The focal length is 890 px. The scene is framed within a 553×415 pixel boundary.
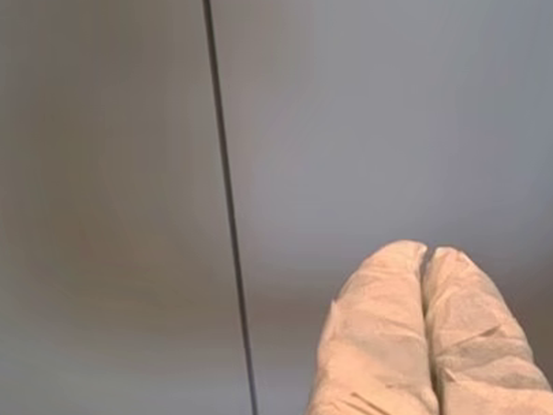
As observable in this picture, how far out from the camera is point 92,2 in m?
0.545

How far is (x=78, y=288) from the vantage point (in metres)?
0.693

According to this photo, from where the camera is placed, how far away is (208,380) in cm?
75.4

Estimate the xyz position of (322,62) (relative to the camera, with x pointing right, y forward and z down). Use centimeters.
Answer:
(2.7, 56.2, -8.7)

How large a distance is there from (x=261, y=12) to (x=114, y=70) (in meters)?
0.099

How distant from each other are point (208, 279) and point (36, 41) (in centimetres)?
21.2

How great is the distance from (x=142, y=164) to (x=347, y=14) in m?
0.173

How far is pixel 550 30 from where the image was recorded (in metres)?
0.539

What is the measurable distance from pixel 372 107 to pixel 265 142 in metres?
0.074

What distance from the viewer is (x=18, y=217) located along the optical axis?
0.650 m

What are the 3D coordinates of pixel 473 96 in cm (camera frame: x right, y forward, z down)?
(12.1, 56.9, -6.9)

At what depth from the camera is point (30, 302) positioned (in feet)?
2.304

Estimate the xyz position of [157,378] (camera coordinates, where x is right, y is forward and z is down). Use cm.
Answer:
(-10.3, 75.6, 14.5)

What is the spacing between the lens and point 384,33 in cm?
54.8

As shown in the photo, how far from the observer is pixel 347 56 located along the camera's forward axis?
0.559 metres

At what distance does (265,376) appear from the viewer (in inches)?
29.49
